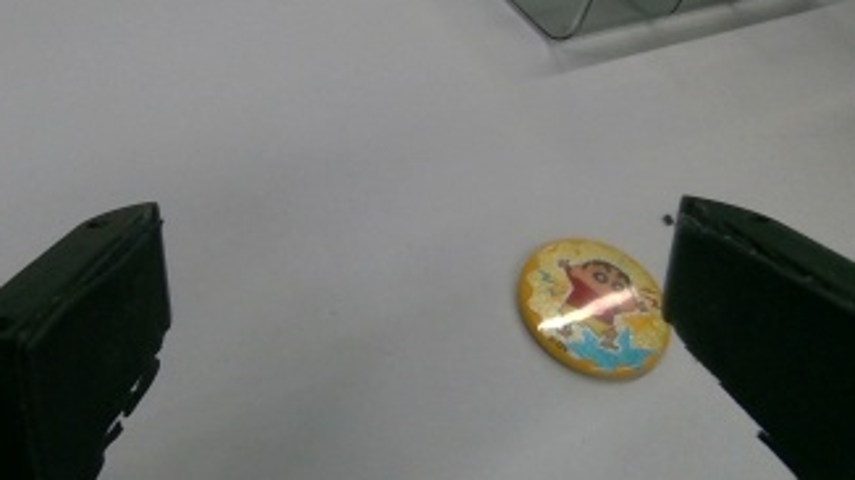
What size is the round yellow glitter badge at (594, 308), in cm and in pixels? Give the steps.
Real size ≈ 4.5 cm
Edges: (522, 273), (667, 345)
Size in the image = sqrt((667 - 522)^2 + (345 - 273)^2) = 162 px
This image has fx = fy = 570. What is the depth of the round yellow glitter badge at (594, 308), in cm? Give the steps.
Depth = focal length * real size / size in the image = 570 * 4.5 / 162 = 15.8 cm
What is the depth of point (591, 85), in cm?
23.9
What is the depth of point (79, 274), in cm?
7.0
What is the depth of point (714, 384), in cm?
15.9
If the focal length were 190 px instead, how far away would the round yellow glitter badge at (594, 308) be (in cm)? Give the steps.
Depth = focal length * real size / size in the image = 190 * 4.5 / 162 = 5.3 cm
